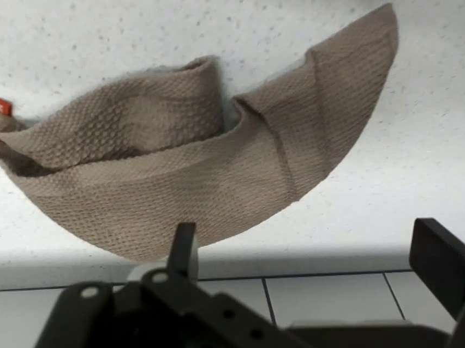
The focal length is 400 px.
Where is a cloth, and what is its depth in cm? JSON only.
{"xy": [139, 202], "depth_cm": 33.1}
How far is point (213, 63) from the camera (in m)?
0.264
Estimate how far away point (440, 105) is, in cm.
33.0
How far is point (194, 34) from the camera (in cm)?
24.9
